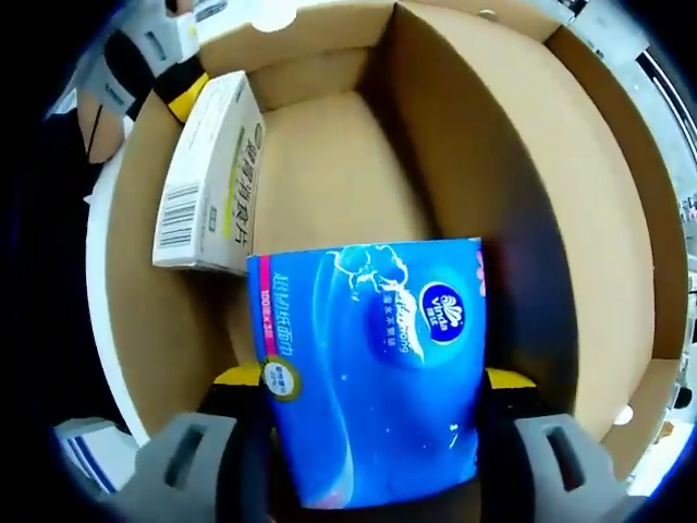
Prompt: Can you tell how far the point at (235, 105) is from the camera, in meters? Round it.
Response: 0.09

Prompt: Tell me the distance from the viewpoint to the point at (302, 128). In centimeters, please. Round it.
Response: 15

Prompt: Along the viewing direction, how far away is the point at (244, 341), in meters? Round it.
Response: 0.13

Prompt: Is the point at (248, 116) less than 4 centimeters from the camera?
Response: no

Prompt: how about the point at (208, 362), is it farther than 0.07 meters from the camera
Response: yes

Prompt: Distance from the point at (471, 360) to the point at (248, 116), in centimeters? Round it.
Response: 17

